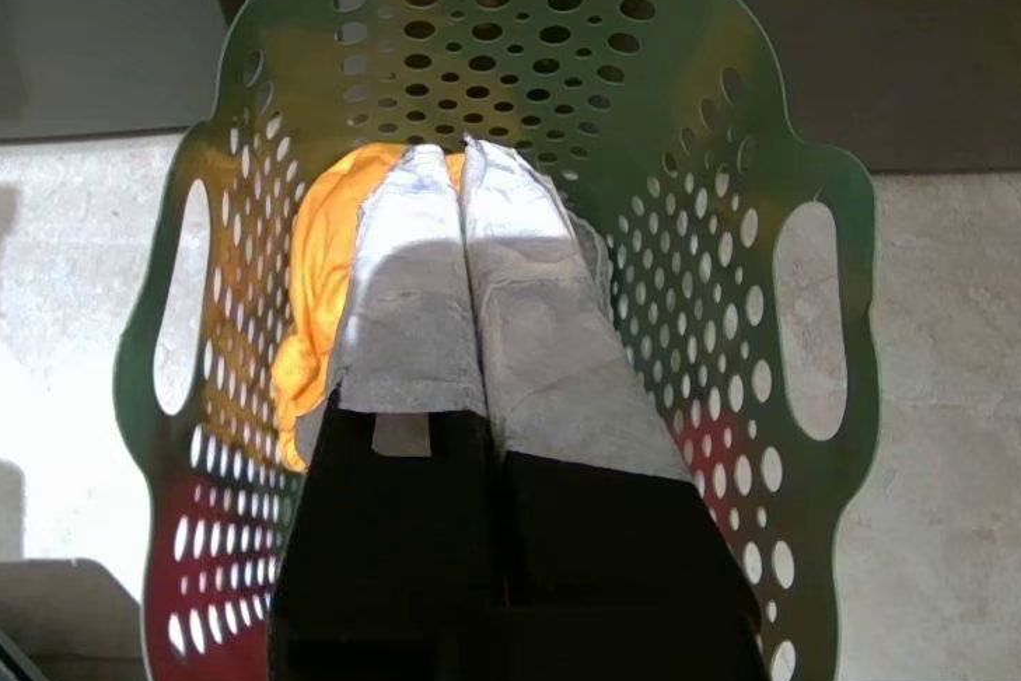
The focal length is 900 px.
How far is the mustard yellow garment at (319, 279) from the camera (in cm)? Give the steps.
True size ≈ 18.9 cm
Opposite edges: (276, 421), (362, 145)
Size in the image = √((362 - 276)² + (421 - 145)²) = 289 px
Distance = focal length × true size / size in the image = 900 × 18.9 / 289 = 58.9 cm
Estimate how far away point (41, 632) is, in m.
0.61
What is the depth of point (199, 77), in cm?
67.9
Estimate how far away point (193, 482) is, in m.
0.40
